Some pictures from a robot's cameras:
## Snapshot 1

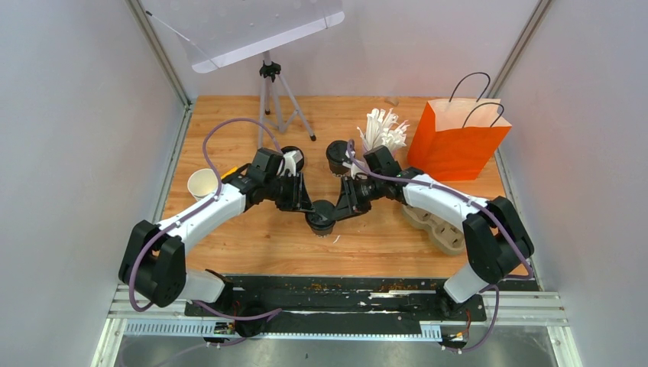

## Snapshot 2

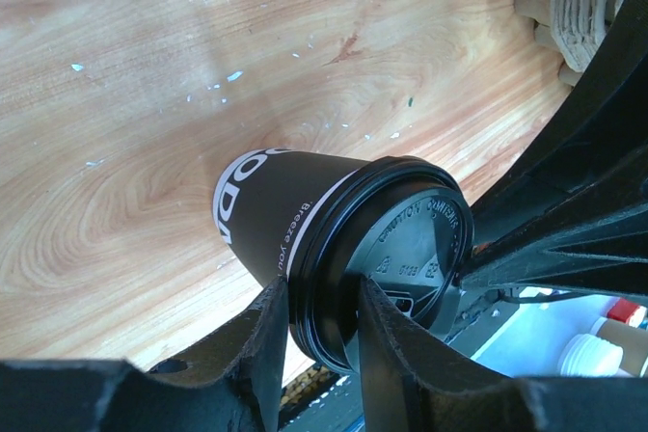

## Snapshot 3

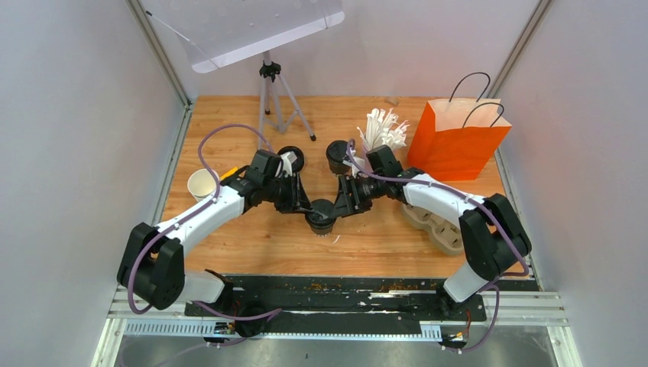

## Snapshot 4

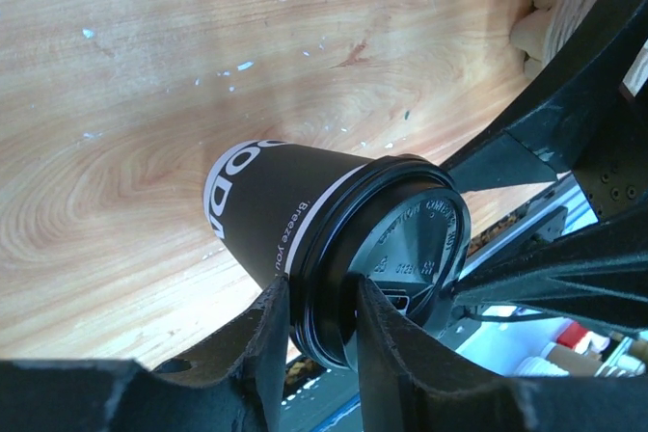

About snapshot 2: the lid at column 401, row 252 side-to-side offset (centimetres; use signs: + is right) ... 2.8
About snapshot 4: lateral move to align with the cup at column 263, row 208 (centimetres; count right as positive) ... -2.4
